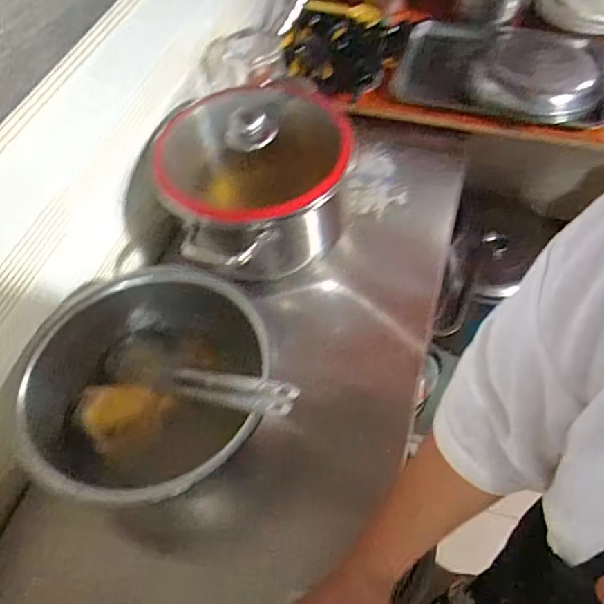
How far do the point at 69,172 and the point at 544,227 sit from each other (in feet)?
3.580

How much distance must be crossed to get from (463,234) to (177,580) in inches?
38.28

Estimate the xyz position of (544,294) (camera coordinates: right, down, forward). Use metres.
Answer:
(0.134, -0.004, 0.290)

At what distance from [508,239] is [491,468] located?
1006mm

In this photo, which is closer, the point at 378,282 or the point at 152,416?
the point at 152,416

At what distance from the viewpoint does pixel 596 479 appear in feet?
0.880

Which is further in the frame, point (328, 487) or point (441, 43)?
point (441, 43)

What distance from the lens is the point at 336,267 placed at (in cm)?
79.6

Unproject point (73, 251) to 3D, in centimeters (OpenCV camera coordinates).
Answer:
(-30.6, -6.7, 74.7)

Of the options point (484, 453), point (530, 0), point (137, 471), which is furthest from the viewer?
point (530, 0)

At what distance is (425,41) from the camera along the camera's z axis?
37.81 inches

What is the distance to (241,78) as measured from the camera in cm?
78.2

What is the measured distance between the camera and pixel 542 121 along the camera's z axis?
0.792m

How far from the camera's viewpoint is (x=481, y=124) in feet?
2.706

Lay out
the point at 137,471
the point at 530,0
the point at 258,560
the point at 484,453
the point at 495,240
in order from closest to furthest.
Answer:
the point at 484,453
the point at 137,471
the point at 258,560
the point at 530,0
the point at 495,240

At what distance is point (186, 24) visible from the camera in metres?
0.753

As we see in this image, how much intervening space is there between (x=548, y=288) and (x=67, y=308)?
1.595ft

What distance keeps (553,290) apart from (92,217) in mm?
621

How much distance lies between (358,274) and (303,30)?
464 mm

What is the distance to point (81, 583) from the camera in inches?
22.67

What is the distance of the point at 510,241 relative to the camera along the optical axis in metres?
1.283

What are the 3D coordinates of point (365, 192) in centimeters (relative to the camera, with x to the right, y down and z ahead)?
(9.6, -16.3, 80.2)

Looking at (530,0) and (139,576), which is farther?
(530,0)
